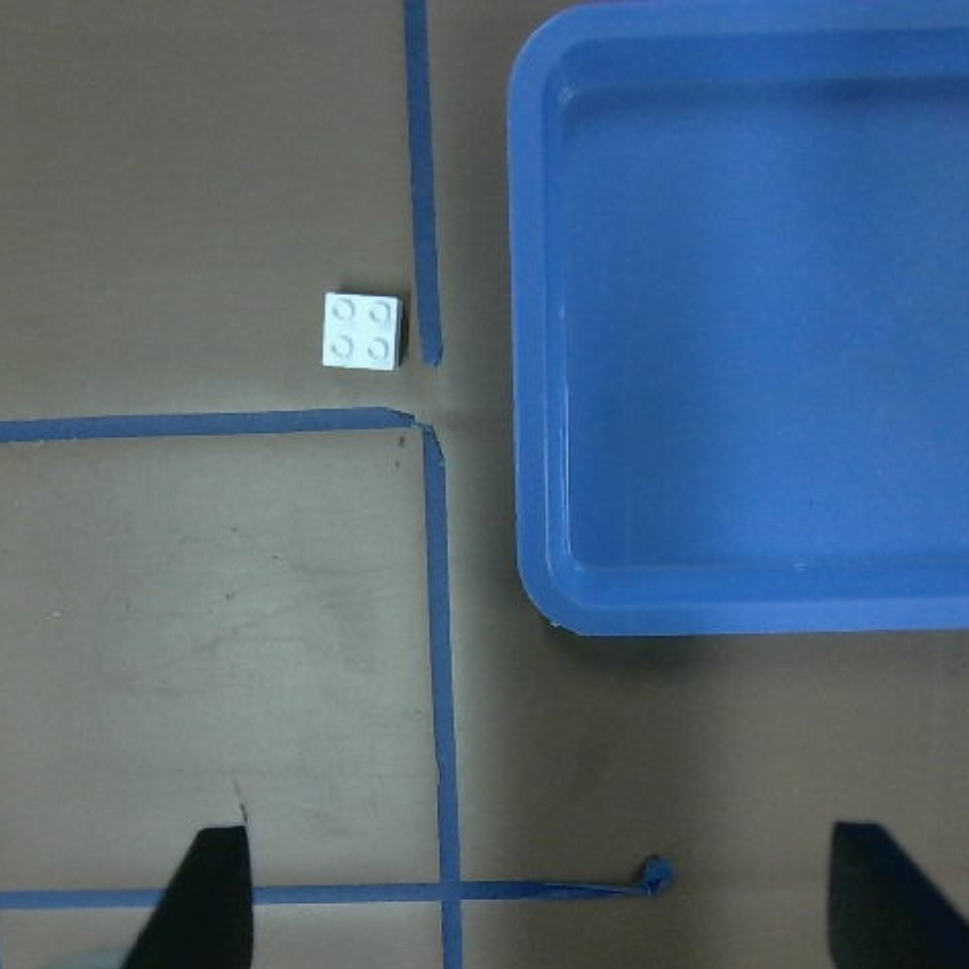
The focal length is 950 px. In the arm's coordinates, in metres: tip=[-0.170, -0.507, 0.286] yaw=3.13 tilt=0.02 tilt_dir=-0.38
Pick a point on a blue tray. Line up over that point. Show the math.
Blue tray: at (818, 234)
Where the gripper would land: (511, 548)
Error right in the image ≈ 0.139 m
Error up in the image ≈ 0.143 m
Image right, in the arm's axes = (cos(yaw), sin(yaw)) = (cos(3.13), sin(3.13)) = (-1.000, 0.012)
Image up, in the arm's axes = (-sin(yaw), cos(yaw)) = (-0.012, -1.000)
Move = error right × image right + error up × image up = 0.139 × (-1.000, 0.012) + 0.143 × (-0.012, -1.000) = (-0.141, -0.141) m
Goal = tip + move = (-0.170, -0.507) + (-0.141, -0.141) = (-0.311, -0.648) m
Distance to move = √((-0.141)² + (-0.141)²) = 0.199 m
Lined up before the move (within 0.02 m)? 0.199 ≥ 0.02, so no
